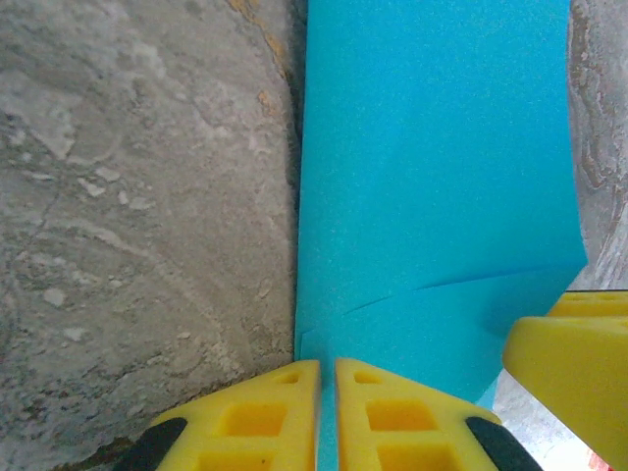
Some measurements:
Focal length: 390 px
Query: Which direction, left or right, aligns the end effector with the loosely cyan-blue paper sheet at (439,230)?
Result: right
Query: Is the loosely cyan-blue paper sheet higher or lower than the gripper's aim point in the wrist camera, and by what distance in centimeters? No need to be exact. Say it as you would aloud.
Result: up by three centimetres
